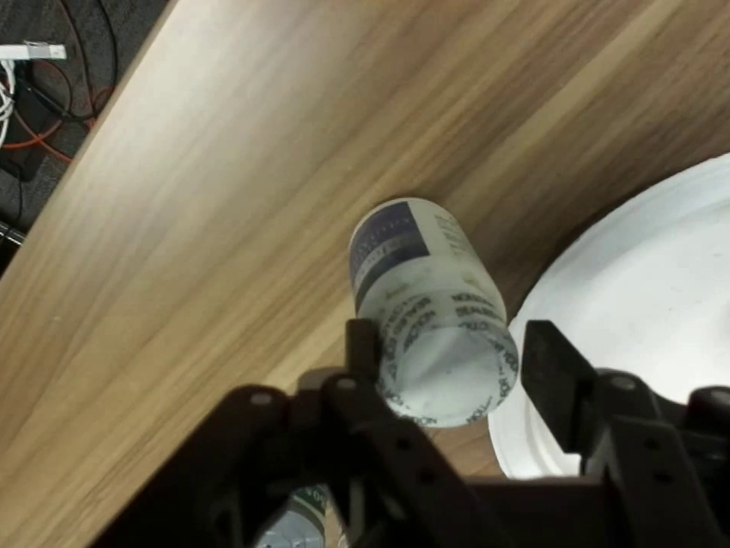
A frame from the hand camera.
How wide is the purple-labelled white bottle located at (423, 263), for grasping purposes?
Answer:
36 millimetres
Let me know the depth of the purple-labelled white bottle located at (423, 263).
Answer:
166 millimetres
